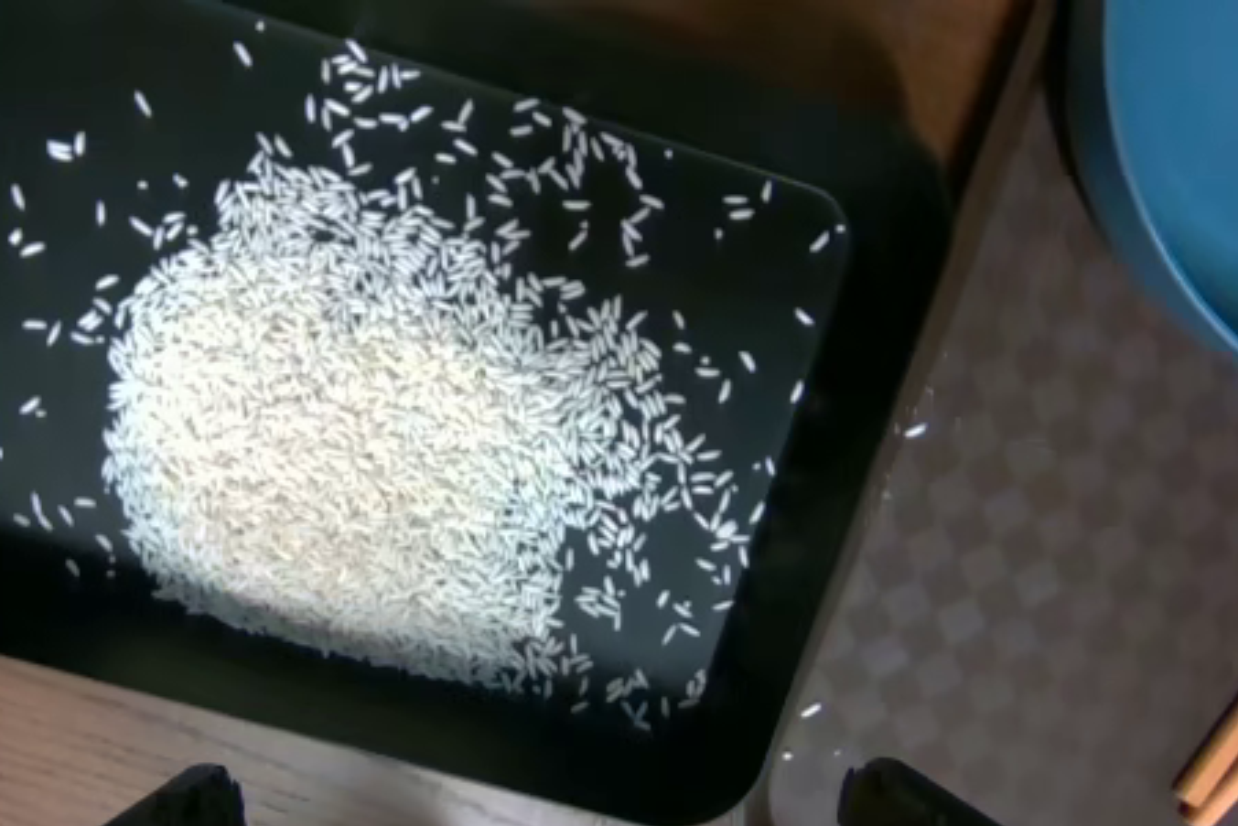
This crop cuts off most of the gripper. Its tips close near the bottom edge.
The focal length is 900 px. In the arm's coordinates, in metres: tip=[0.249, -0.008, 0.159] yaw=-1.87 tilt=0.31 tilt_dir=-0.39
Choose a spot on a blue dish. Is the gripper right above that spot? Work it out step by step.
Blue dish: at (1233, 94)
Going straight down, the gripper lands at: (515, 527)
Gap right in the image ≈ 0.197 m
Gap up in the image ≈ 0.124 m
Image right, in the arm's axes = (cos(yaw), sin(yaw)) = (cos(-1.87), sin(-1.87)) = (-0.295, -0.956)
Image up, in the arm's axes = (-sin(yaw), cos(yaw)) = (0.956, -0.295)
Move = gap right · image right + gap up · image up = 0.197 · (-0.295, -0.956) + 0.124 · (0.956, -0.295) = (0.060, -0.225) m
New position = tip + move = (0.249, -0.008) + (0.060, -0.225) = (0.309, -0.233) m
Distance to move = √(0.060² + (-0.225)²) = 0.233 m
Lined up (within 0.02 m)? 0.233 ≥ 0.02, so no
